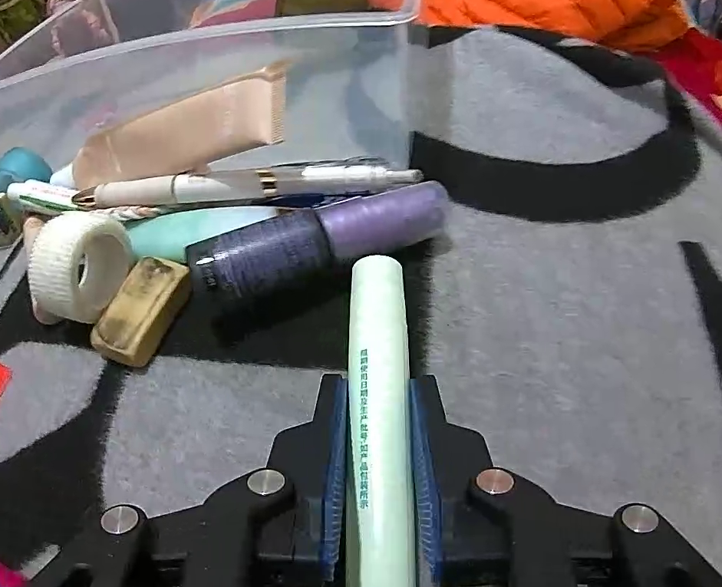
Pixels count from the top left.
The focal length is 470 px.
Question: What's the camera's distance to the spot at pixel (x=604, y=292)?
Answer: 147 mm

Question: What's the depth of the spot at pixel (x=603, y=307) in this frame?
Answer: 143 mm

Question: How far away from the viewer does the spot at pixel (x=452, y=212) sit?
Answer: 177 mm

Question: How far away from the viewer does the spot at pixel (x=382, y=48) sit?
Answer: 143 mm

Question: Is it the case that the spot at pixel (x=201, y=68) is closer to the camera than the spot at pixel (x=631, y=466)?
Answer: no

